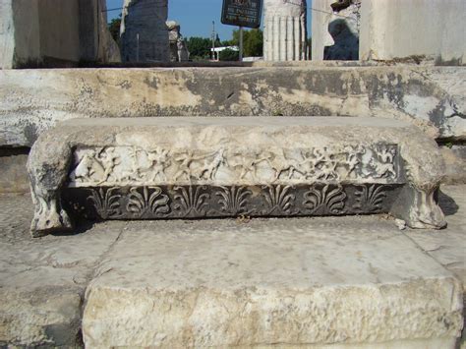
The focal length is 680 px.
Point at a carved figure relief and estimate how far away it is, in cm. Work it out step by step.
Location: (234, 164)
Opposite edges: (72, 170), (399, 164)
Size in pixels = sqrt((399 - 72)^2 + (170 - 164)^2) = 327 px
True size ≈ 132.7 cm
Distance = focal length * true size / size in pixels = 680 * 132.7 / 327 = 276.0 cm
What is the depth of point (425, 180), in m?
2.700
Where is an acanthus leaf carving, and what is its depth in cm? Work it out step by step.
Location: (324, 200)
Opposite edges: (304, 201), (345, 199)
Size in pixels = sqrt((345 - 304)^2 + (201 - 199)^2) = 41 px
True size ≈ 17.3 cm
Distance = focal length * true size / size in pixels = 680 * 17.3 / 41 = 286.9 cm
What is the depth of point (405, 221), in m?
2.810
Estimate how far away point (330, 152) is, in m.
2.742
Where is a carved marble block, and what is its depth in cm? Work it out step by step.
Location: (234, 170)
Opposite edges: (30, 170), (440, 167)
Size in pixels = sqrt((440 - 30)^2 + (170 - 167)^2) = 410 px
True size ≈ 167.1 cm
Distance = focal length * true size / size in pixels = 680 * 167.1 / 410 = 277.1 cm
